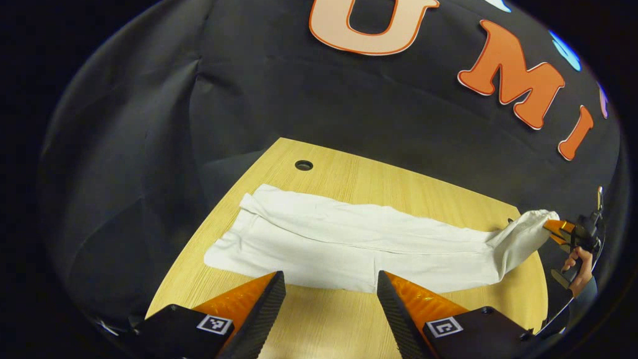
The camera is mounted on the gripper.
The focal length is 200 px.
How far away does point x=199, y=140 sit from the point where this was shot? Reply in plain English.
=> The depth of point x=199, y=140 is 593mm.
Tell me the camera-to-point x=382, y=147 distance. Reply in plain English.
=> The camera sees point x=382, y=147 at a depth of 671mm.
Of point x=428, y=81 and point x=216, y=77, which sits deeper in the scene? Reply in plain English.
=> Between point x=428, y=81 and point x=216, y=77, the greater distance from the camera belongs to point x=216, y=77.
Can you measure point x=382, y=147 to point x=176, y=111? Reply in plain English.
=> A straight line from point x=382, y=147 to point x=176, y=111 would be 716mm long.
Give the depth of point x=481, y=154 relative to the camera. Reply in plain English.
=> Point x=481, y=154 has a depth from the camera of 527mm.
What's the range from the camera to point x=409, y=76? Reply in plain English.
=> Point x=409, y=76 is at a depth of 431mm.
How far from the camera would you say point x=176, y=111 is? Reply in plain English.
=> Point x=176, y=111 is at a depth of 470mm.
